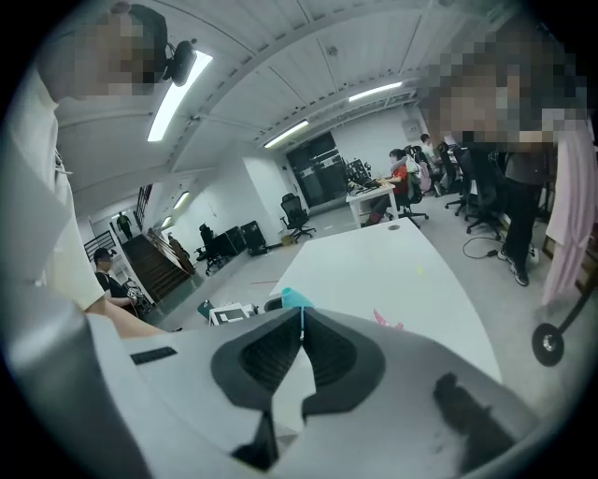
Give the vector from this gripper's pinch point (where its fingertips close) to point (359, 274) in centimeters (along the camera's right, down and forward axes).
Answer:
(19.7, 6.0, 34.1)

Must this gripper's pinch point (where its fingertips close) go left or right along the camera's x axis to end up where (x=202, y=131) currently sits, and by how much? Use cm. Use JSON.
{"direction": "left", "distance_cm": 185.1}

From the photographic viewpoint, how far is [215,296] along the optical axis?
2.569 meters

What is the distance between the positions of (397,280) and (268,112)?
11.914ft

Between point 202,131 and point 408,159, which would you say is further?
point 202,131

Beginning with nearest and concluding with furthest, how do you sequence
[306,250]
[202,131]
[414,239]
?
[414,239]
[306,250]
[202,131]

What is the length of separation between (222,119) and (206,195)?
258.0 centimetres

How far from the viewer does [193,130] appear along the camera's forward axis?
1.601 metres

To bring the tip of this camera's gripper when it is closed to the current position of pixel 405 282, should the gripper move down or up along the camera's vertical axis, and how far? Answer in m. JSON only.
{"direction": "down", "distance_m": 0.060}

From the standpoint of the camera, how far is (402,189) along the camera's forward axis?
5.617ft

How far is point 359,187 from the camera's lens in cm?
178.6

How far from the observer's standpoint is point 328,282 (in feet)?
1.579

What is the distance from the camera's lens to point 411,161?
4.827 ft

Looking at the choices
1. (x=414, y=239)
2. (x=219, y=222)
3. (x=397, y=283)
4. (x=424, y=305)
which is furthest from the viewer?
(x=219, y=222)

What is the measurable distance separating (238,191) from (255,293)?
8.689 ft

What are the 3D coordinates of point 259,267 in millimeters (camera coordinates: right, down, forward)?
(-961, 586, 3038)

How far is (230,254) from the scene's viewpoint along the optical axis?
147.29 inches

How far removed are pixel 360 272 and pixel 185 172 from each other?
4.072 m

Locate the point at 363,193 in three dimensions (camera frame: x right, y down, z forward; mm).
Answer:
(779, -613, 1688)

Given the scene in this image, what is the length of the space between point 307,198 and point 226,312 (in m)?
5.621

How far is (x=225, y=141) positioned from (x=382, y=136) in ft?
14.980

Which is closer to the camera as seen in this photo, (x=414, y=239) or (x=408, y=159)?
(x=414, y=239)

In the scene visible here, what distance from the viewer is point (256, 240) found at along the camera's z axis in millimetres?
3736

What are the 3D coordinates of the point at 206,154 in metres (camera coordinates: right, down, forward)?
(-2.311, -2.081, 2.724)

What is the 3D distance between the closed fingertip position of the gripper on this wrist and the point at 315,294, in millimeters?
369

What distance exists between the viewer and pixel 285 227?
3880mm
